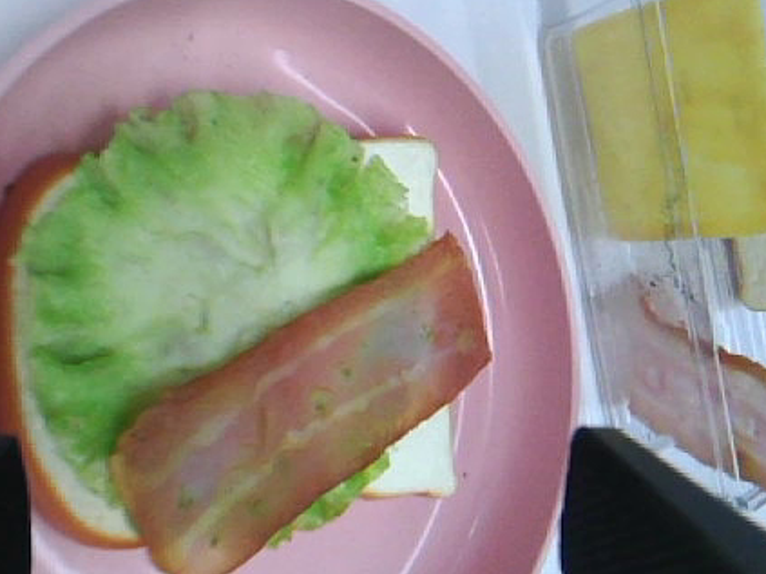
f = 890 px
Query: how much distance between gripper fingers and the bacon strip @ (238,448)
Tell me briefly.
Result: The Euclidean distance from the gripper fingertips to the bacon strip @ (238,448) is 99 millimeters.
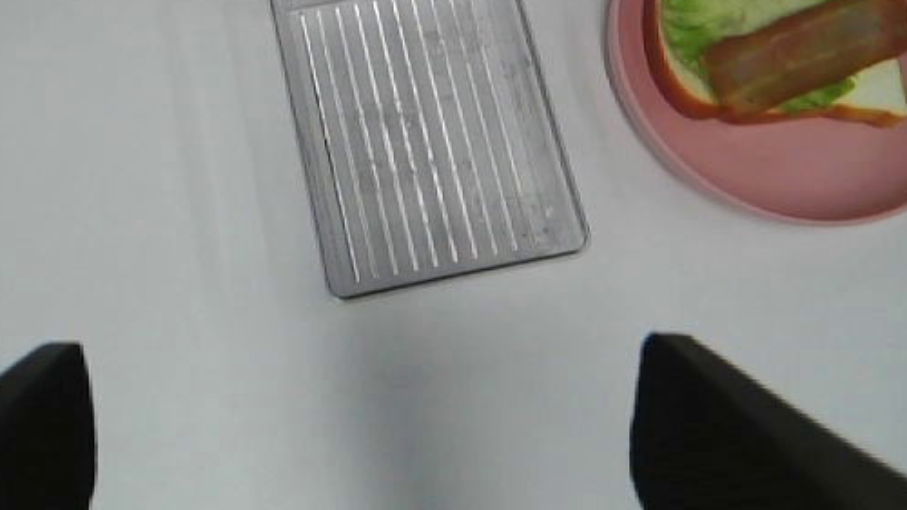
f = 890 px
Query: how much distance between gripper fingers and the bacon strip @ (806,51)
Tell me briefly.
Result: The Euclidean distance from the gripper fingertips to the bacon strip @ (806,51) is 449 millimeters.
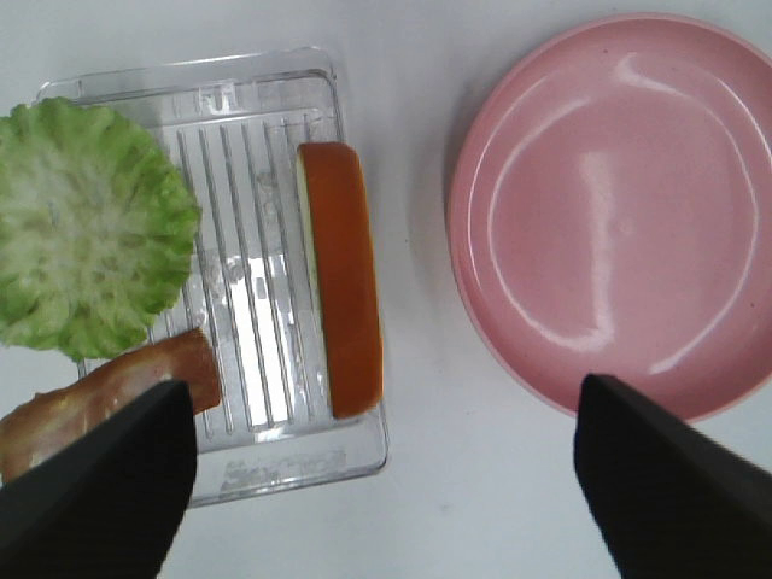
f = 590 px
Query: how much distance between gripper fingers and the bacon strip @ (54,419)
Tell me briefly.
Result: The Euclidean distance from the gripper fingertips to the bacon strip @ (54,419) is 183 millimeters.
